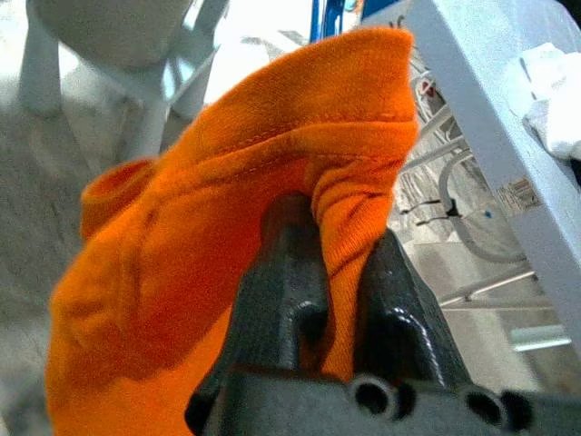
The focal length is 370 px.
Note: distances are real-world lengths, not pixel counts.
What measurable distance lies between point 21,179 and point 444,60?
865mm

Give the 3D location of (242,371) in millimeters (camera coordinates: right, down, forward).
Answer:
(-8, 26, 61)

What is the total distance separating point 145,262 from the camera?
0.342 feet

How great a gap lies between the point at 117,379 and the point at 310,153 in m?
0.102

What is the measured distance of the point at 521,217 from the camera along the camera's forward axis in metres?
0.381

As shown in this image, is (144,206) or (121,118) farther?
(121,118)

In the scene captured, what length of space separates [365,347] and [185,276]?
0.061m

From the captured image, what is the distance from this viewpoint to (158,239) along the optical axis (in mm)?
101

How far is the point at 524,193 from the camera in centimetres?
37.6

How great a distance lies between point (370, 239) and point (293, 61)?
0.041m

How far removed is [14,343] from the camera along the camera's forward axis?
0.692 meters

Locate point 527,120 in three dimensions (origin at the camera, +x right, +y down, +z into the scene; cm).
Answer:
(27.0, -10.7, 41.4)

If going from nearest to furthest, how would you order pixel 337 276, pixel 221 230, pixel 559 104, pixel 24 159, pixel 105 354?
pixel 337 276, pixel 221 230, pixel 105 354, pixel 559 104, pixel 24 159

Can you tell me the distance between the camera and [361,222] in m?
0.068

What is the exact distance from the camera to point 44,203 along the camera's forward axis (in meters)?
0.811

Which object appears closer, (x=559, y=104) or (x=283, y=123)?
(x=283, y=123)

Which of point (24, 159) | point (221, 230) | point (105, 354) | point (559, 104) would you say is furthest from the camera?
point (24, 159)

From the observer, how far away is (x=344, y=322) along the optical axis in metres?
0.063

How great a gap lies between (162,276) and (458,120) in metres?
0.394

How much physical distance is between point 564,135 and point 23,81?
973 mm

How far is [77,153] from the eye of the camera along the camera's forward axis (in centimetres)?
88.6

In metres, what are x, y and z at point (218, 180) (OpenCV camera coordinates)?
(-0.018, -0.008, 0.091)

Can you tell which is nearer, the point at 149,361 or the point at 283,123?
the point at 283,123
